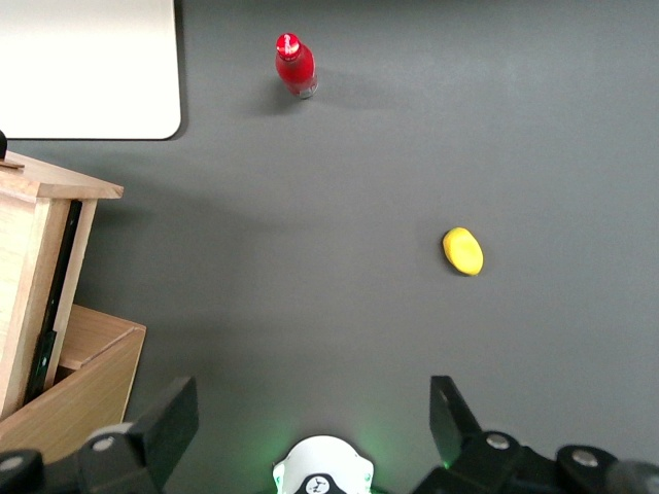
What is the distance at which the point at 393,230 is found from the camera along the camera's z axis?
681mm

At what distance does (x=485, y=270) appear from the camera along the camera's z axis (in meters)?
0.696

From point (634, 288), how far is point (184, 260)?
2.635 ft

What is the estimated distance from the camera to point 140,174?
65.5 cm

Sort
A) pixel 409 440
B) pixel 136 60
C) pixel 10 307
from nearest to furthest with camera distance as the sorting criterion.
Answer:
pixel 10 307, pixel 136 60, pixel 409 440

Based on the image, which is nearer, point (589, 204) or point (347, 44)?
point (347, 44)

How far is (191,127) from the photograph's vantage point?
64.4 centimetres

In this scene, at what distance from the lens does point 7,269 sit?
0.471 m

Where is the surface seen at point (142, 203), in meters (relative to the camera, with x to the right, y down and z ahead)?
(-0.322, -0.075, 0.664)

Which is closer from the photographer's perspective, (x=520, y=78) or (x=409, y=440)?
(x=520, y=78)

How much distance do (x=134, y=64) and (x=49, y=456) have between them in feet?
1.891

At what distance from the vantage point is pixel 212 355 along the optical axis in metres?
0.716

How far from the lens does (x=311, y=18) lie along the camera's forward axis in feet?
2.031

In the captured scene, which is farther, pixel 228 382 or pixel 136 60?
pixel 228 382

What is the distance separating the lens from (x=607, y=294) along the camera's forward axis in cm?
71.1

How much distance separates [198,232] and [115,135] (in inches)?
7.99

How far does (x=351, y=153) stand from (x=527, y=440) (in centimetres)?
64.1

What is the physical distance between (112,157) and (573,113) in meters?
0.765

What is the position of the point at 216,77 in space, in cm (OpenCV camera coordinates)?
(-18.8, -27.2, 63.1)

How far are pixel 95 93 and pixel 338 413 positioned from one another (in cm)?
69.0

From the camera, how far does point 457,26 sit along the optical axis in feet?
2.053

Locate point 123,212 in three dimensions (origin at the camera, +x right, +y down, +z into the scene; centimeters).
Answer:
(-35.6, -5.9, 66.6)

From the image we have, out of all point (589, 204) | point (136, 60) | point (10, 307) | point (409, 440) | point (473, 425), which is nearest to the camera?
point (473, 425)
